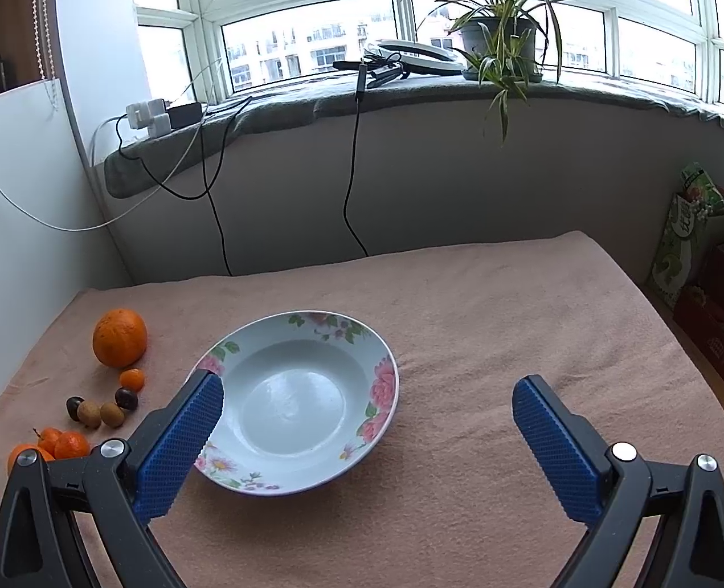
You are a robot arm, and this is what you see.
Operator: Depth check: which is nearer the camera, the surface at (202, 10) or the surface at (191, 518)?
Robot: surface at (191, 518)
Operator: Depth check: which is nearer the camera, the surface at (184, 442) or the surface at (411, 535)?
Robot: surface at (184, 442)
Operator: Depth check: which is nearer the camera, the surface at (432, 539) or the surface at (149, 127)?
Robot: surface at (432, 539)
Operator: Work out how far the surface at (261, 216) is from the camera's viewpoint. Answer in centimetres.
Robot: 54
